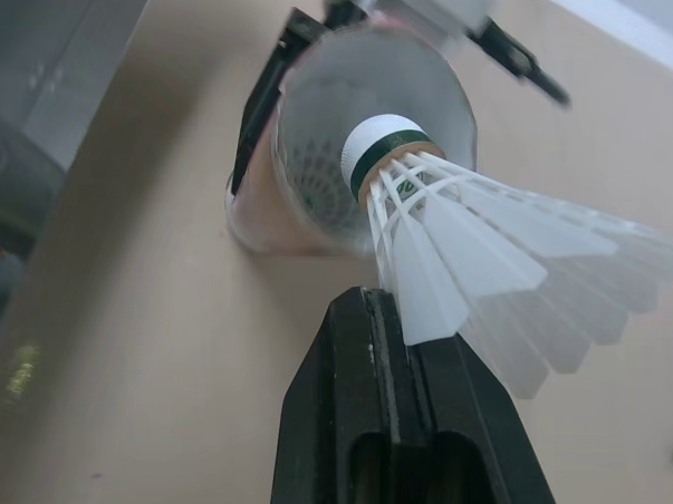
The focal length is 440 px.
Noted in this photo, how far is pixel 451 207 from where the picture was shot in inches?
3.34

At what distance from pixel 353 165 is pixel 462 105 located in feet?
0.167

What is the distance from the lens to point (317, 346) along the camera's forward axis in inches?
2.85

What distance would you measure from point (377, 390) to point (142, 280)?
0.558ft

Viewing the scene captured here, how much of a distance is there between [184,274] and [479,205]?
0.522ft

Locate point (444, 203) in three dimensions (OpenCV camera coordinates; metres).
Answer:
(0.021, -0.010, 0.087)

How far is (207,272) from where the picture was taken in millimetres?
214

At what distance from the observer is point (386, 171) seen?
10.3 cm

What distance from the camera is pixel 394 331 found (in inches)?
2.71

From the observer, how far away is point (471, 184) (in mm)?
91

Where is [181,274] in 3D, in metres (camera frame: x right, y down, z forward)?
(-0.074, 0.011, 0.209)

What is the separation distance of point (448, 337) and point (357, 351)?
0.015 metres

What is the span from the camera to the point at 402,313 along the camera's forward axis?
2.81 inches

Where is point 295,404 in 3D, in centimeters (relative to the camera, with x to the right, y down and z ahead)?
(-0.6, 2.3, 6.4)

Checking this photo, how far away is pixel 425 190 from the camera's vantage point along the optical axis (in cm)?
8.9

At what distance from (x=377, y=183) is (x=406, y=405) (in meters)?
0.058

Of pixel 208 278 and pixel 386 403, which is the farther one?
pixel 208 278

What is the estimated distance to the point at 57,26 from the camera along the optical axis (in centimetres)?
90.1
